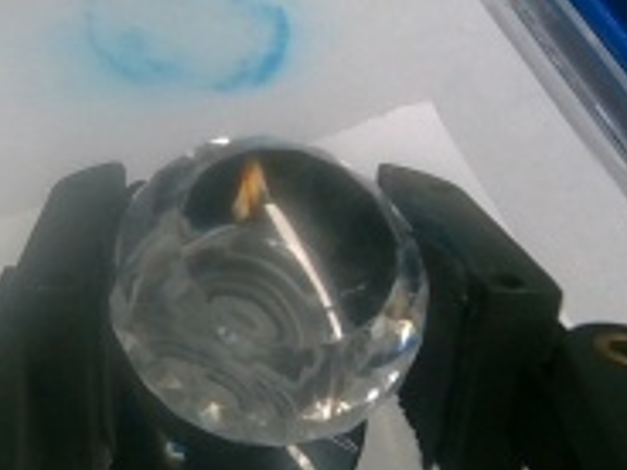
(1) The spot at (577, 206) farther than the spot at (461, 359) by? No need to be exact.
Solution: Estimated 9 cm.
(2) For this image, determine the depth of the stamp located at (267, 284). No need to be exact.
Solution: Maybe 8 cm.
(3) Give me the depth of the spot at (148, 141). No need to be exact.
Solution: About 16 cm.
(4) Please give distance of the spot at (461, 359) from the stamp located at (267, 284). No need to be exact.
Solution: Approximately 2 cm.
(5) How far is the spot at (335, 298) from me, looking through this camera? No need to be exact.
Solution: It's about 8 cm away.
